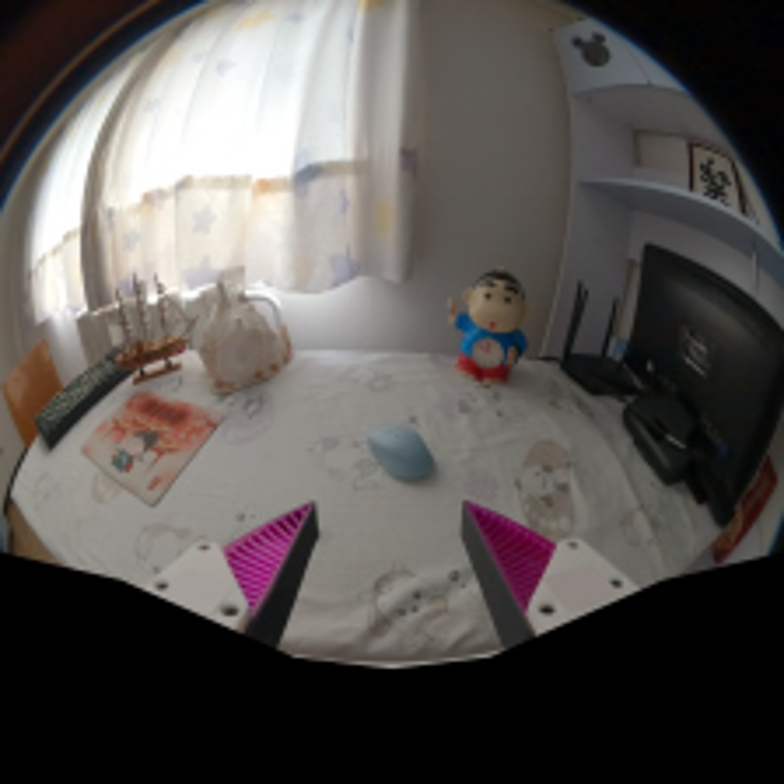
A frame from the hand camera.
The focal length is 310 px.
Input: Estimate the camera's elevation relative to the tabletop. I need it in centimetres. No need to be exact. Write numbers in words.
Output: thirty centimetres
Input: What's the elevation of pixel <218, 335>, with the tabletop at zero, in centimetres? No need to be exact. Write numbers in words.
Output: ten centimetres
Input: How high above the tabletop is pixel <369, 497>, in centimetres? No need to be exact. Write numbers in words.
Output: zero centimetres
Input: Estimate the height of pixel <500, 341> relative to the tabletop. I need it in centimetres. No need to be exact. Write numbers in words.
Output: nine centimetres
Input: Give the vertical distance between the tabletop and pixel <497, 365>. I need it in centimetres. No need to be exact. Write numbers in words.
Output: four centimetres
